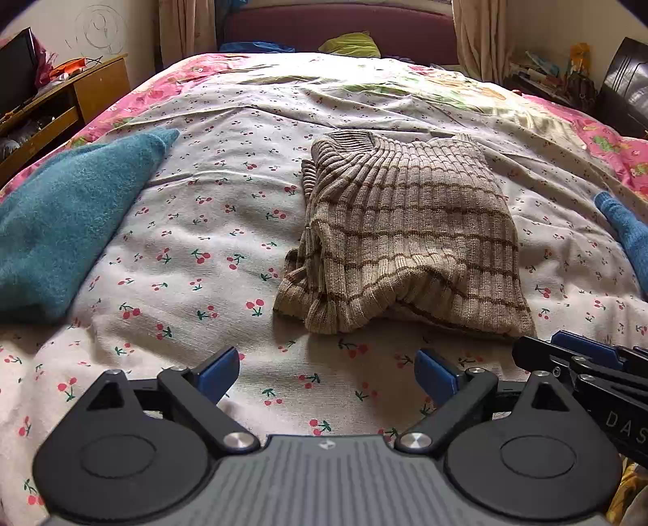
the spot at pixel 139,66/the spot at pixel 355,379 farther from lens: the spot at pixel 139,66
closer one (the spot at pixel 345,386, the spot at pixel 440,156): the spot at pixel 345,386
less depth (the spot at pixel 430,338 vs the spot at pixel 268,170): the spot at pixel 430,338
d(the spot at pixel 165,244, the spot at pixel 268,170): 6.0 inches
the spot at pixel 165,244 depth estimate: 9.6 inches
